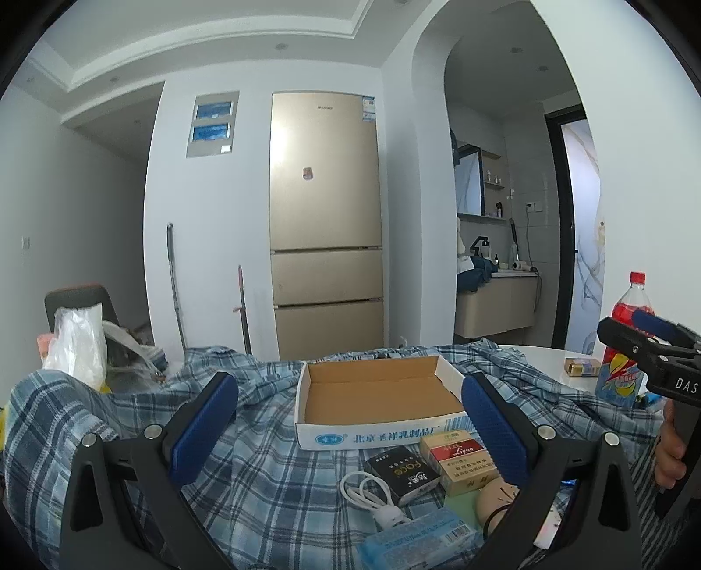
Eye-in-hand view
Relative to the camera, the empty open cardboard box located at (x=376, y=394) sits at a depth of 40.7 cm.
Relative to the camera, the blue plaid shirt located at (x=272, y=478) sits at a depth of 22.7 cm.
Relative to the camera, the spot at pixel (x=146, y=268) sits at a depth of 141.6 cm.
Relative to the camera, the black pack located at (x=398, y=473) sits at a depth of 21.7 cm.
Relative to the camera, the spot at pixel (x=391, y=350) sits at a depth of 53.8 cm.
